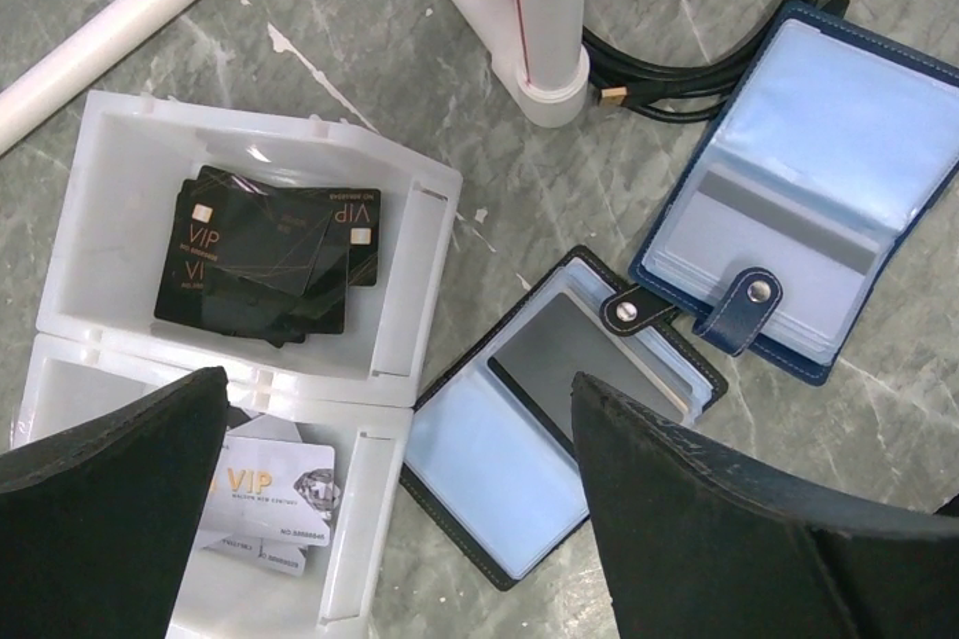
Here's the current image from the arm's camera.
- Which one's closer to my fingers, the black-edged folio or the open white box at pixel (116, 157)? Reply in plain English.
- The closer one is the black-edged folio.
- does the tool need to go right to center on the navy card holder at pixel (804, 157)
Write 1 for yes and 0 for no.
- 1
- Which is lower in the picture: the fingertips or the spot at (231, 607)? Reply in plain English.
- The spot at (231, 607) is lower in the picture.
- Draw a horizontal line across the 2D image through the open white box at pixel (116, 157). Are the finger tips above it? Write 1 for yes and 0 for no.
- 0.
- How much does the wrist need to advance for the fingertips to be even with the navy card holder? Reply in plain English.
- That'd be 6.2 in.
